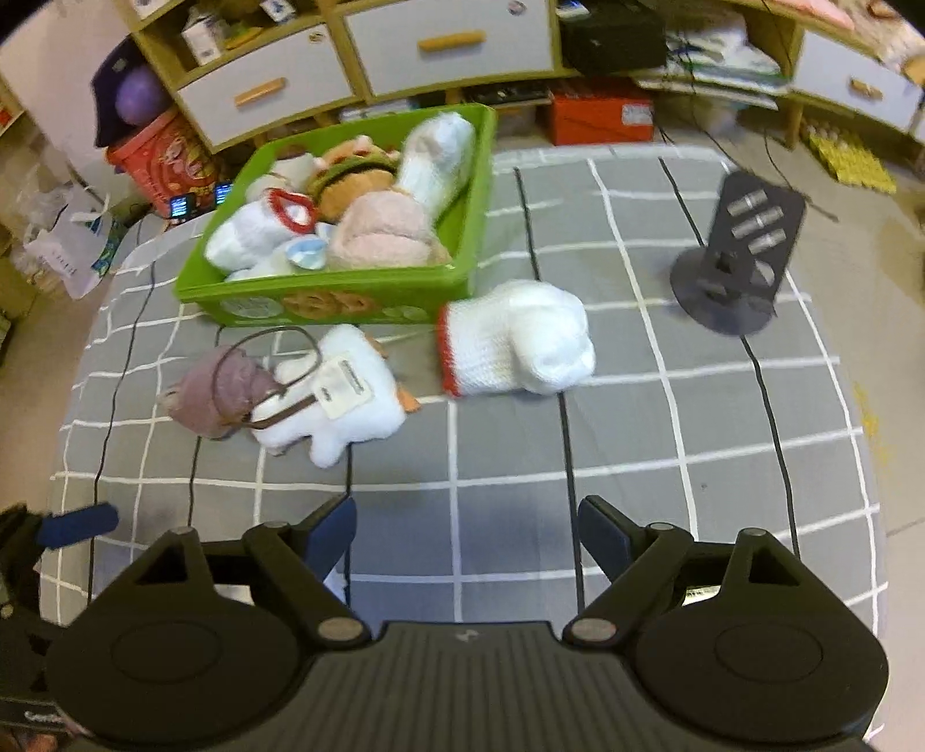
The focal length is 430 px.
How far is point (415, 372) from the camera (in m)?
0.294
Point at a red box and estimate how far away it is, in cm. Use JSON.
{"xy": [592, 110], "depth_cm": 72.9}
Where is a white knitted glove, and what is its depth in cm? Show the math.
Pixel: (521, 335)
Edges: (438, 339), (588, 336)
Size in pixels = √((588 − 438)² + (339 − 336)²) = 150 px
True size ≈ 8.6 cm
Distance = focal length × true size / size in pixels = 430 × 8.6 / 150 = 24.7 cm
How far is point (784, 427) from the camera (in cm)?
22.9
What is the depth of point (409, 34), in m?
0.576
